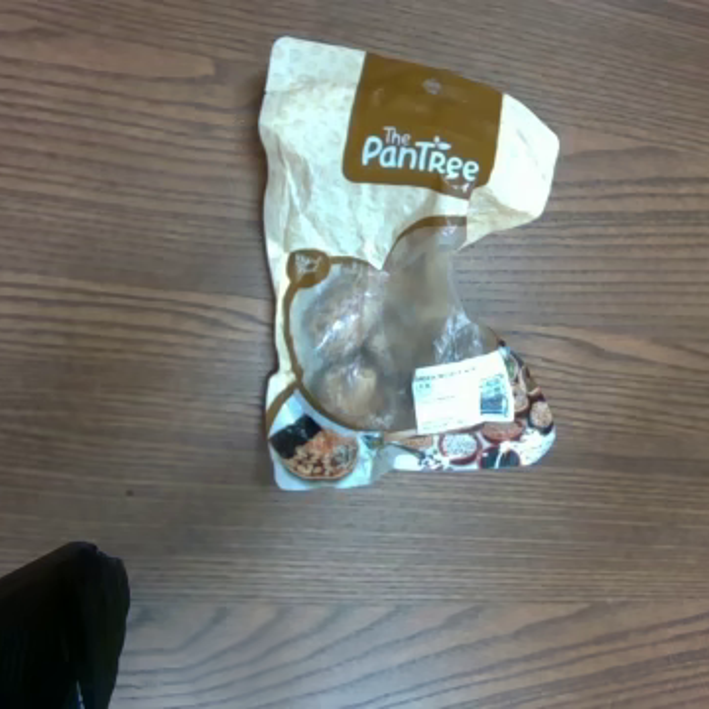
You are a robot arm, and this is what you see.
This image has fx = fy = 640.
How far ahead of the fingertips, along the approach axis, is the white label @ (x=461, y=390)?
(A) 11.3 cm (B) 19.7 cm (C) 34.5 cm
B

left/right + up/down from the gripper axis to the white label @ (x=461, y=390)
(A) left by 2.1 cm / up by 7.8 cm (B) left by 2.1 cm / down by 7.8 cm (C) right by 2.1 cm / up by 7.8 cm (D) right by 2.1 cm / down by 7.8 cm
D

